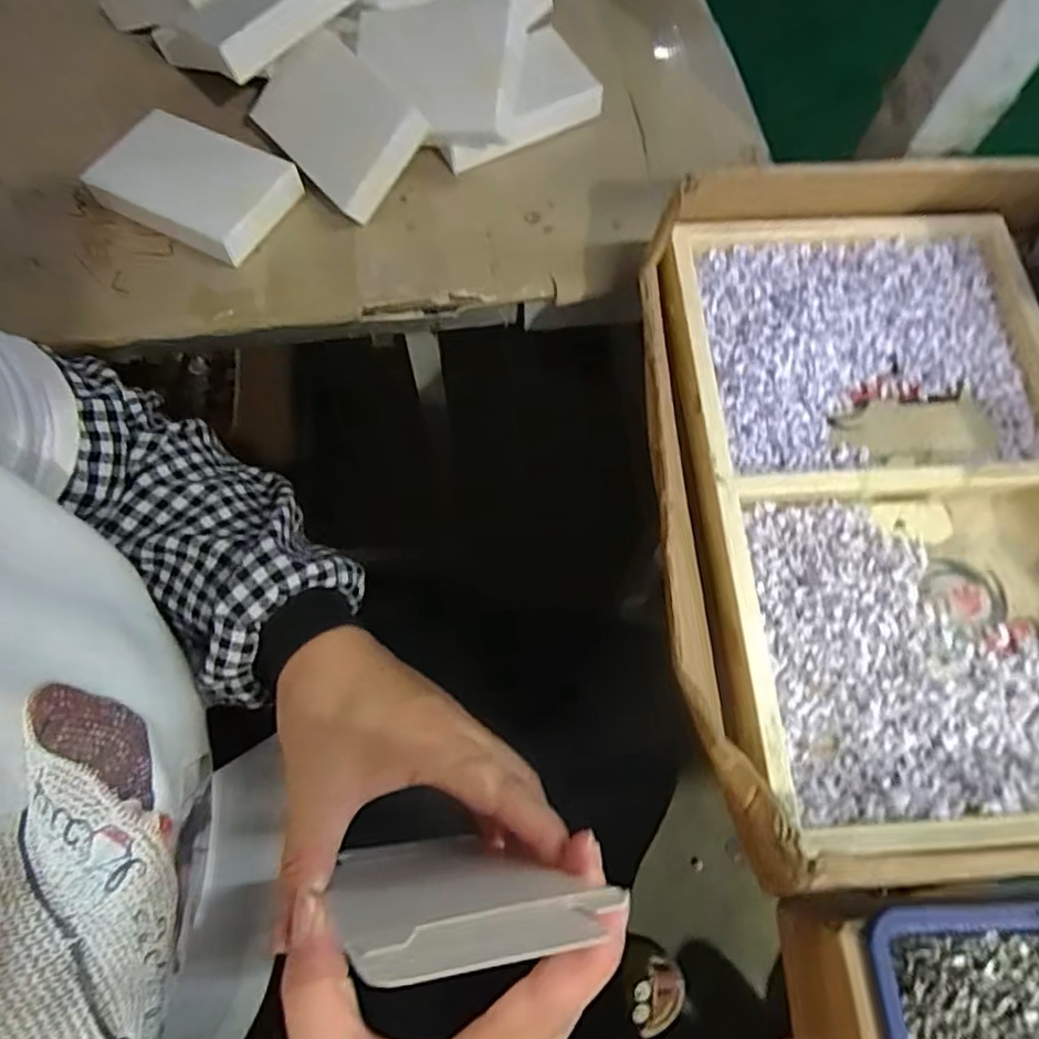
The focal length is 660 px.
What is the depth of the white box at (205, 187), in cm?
41.2
